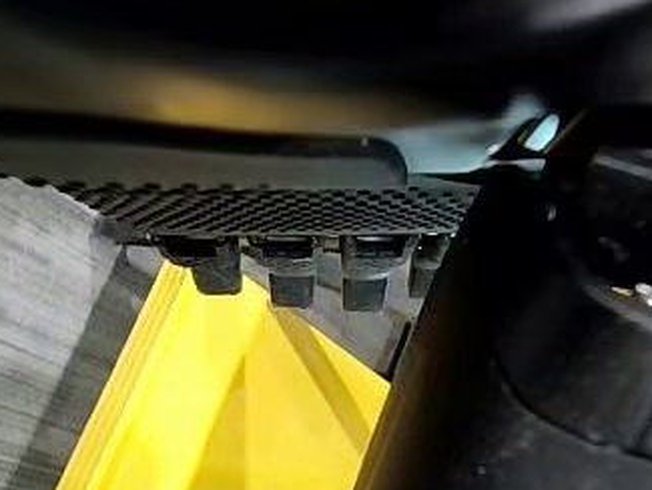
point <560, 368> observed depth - 55 mm.
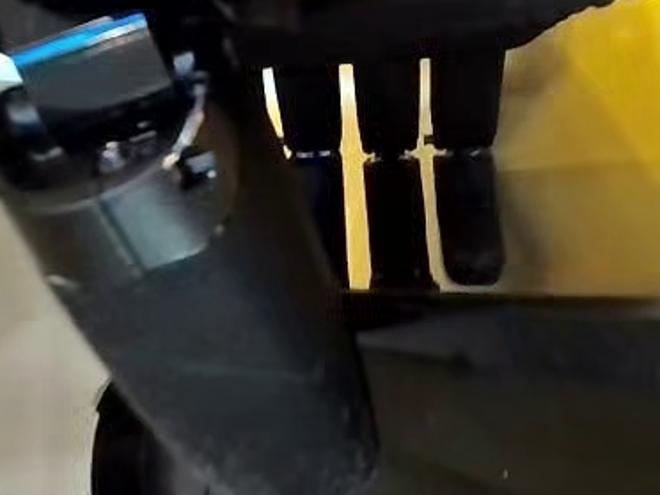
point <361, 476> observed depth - 94 mm.
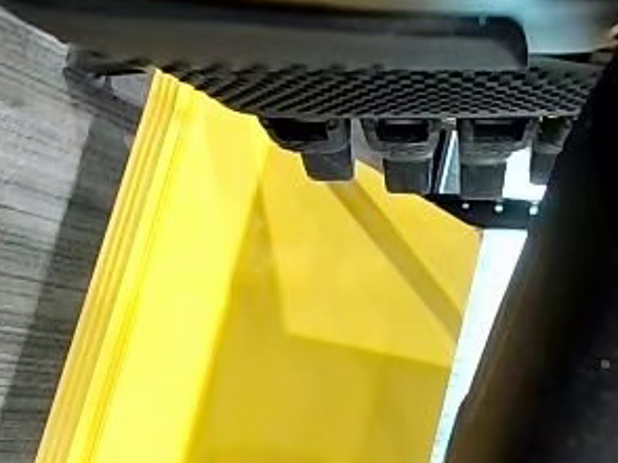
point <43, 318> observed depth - 645 mm.
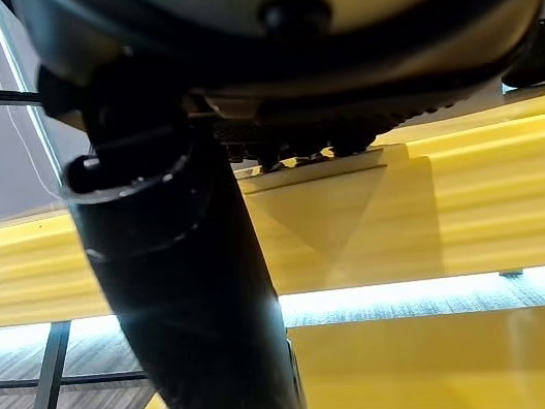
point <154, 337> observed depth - 67 mm.
